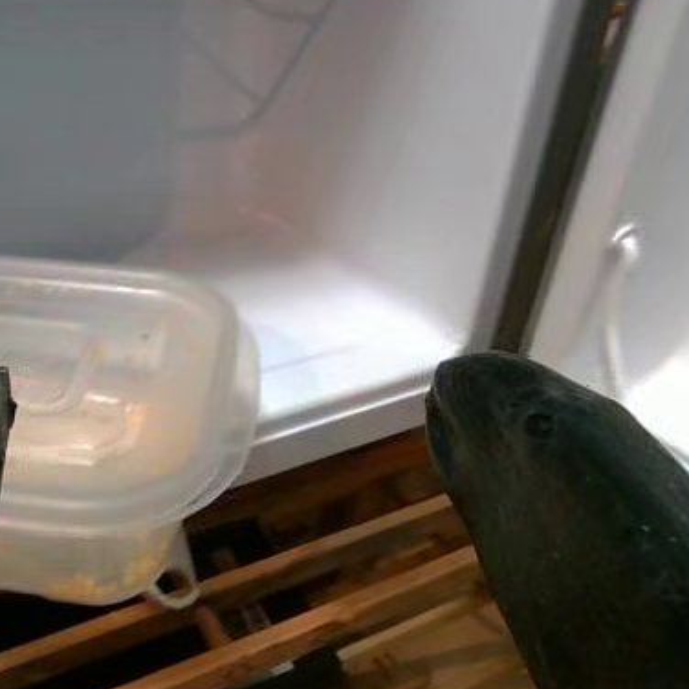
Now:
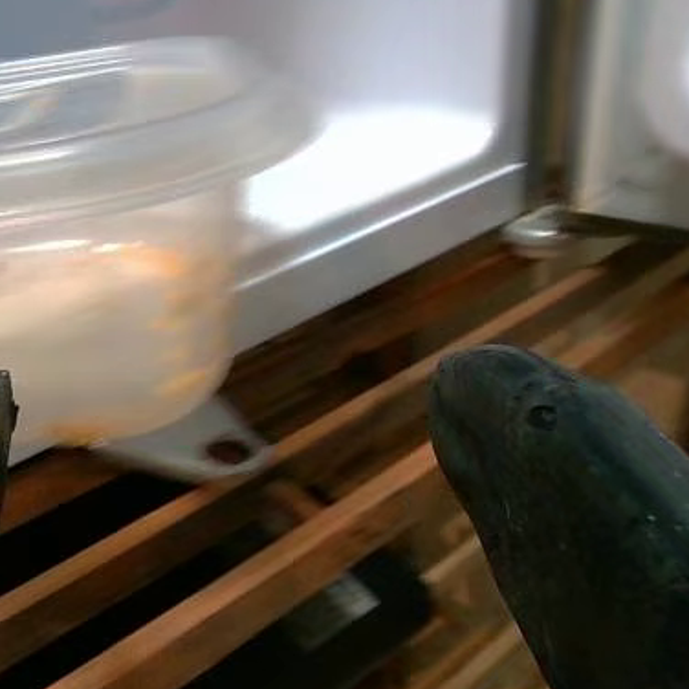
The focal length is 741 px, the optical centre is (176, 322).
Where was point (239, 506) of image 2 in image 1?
[175, 620]
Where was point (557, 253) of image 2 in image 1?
hidden
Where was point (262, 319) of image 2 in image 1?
[233, 475]
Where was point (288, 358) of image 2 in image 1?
[247, 501]
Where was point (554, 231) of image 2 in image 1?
hidden
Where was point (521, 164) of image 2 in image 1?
hidden
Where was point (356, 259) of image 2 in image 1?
[317, 437]
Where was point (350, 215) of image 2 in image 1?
[321, 405]
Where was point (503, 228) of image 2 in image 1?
hidden
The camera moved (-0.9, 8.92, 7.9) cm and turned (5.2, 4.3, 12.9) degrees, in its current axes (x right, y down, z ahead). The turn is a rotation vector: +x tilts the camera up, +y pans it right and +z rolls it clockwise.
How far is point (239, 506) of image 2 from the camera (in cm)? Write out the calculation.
Match in image 1: (175, 620)
Lens distortion: small
With the camera's turn undone = (175, 620) rotated by (-5.2, -4.3, -12.9) degrees = (196, 699)
Parallax in y = 699 − 506 = 193 px
Pixels from centre = 699 − 322 = 377 px
Depth = (focal length × move down − pixels from centre × move ahead) ÷ parallax = (741 × 8.92 − 377 × 7.9) ÷ 193 = (6609.72 − 2978.3) ÷ 193 = 3631.42 ÷ 193 = 18.8 cm
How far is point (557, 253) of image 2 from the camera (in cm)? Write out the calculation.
Match in image 1: hidden, so can't triangulate
Depth ≈ 29.1 cm
